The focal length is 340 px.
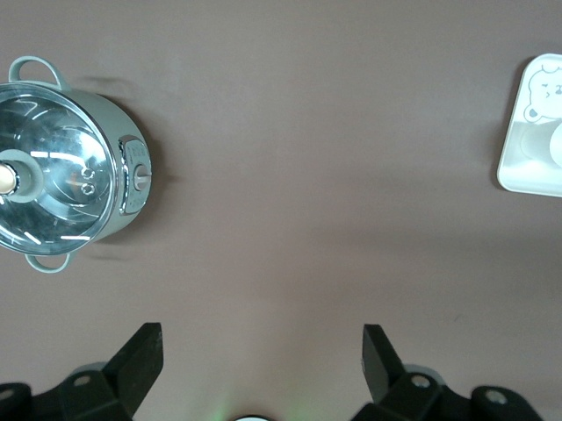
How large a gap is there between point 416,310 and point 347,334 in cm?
14.0

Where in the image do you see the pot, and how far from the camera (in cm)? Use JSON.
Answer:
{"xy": [65, 181], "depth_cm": 55.1}

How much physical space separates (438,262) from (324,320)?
0.786 feet

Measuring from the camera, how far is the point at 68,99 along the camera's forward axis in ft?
1.47

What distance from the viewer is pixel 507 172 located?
1.885ft

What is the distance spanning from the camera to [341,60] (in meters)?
0.55

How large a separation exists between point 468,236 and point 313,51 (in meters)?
0.42

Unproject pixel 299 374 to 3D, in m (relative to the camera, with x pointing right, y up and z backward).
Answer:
(0.033, -0.323, -0.685)

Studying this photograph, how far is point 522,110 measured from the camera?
55.6cm

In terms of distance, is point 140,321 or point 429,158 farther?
point 140,321

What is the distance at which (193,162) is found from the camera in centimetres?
59.7

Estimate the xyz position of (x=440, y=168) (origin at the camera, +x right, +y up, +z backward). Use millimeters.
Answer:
(271, 79, -587)

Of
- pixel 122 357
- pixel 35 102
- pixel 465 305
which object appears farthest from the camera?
pixel 465 305

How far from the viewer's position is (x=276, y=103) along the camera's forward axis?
57.0 cm

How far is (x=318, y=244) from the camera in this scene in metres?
0.62

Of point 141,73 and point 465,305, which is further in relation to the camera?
point 465,305

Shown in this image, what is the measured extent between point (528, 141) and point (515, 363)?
433 millimetres

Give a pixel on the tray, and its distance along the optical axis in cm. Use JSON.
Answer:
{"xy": [518, 149], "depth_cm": 56.6}

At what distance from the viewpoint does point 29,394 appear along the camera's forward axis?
0.10 m
